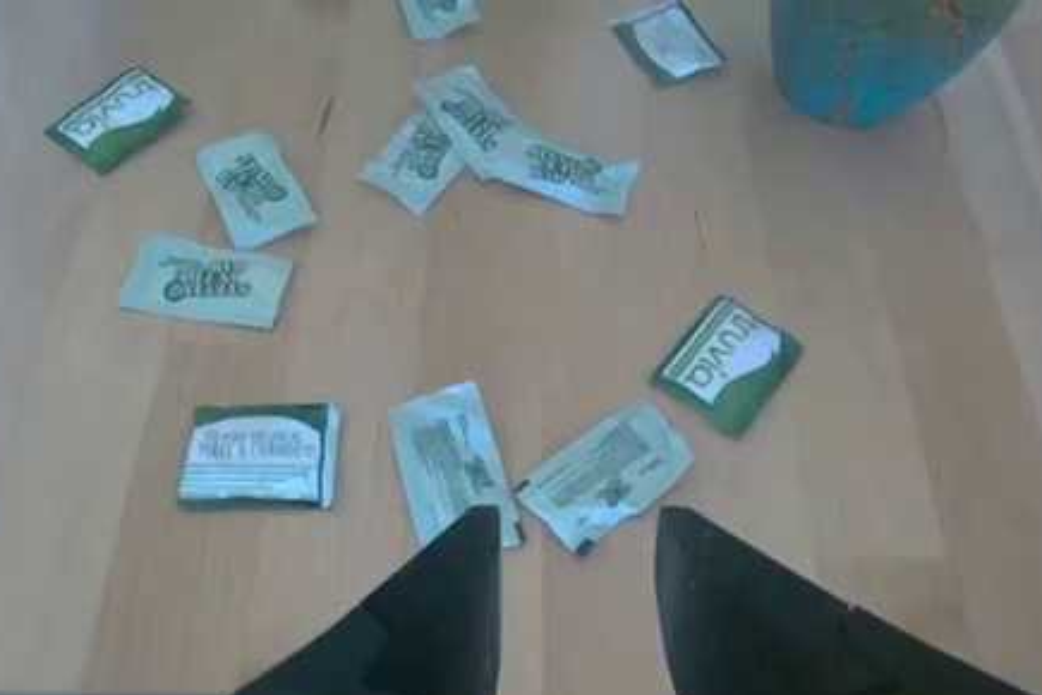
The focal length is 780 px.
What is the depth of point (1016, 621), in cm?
25.8
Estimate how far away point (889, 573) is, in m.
0.26
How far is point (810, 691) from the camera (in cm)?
6.3
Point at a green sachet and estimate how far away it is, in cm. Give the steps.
Location: (137, 106)
Edge pixels: (74, 152), (166, 87)
Span in the image = sqrt((166 - 74)^2 + (152 - 87)^2) = 113 px
Actual span: about 5.0 cm
Depth = focal length * actual span / span in the image = 780 * 5.0 / 113 = 34.5 cm
